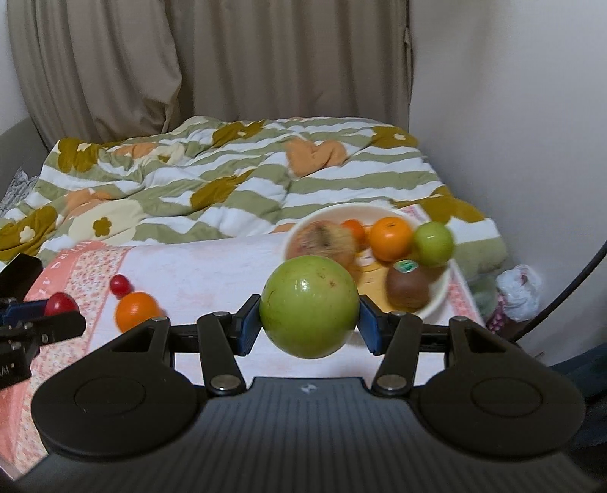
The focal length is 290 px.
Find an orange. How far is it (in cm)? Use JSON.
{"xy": [390, 235], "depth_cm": 32.4}
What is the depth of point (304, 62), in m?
1.19
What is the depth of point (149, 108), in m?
1.16
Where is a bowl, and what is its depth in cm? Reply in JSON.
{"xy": [371, 283], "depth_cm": 32.5}
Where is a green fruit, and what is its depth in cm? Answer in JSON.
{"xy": [308, 308], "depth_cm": 11.2}
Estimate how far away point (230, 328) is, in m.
0.10
